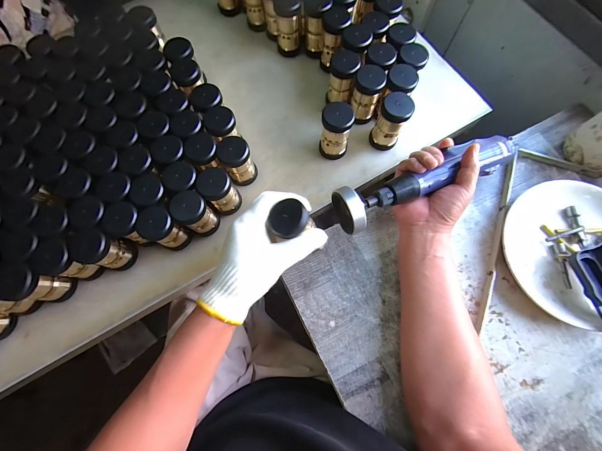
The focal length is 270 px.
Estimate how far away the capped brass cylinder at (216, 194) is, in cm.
39.4
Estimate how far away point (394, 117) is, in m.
0.393
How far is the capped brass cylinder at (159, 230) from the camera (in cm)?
38.1
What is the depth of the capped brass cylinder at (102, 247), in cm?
37.6
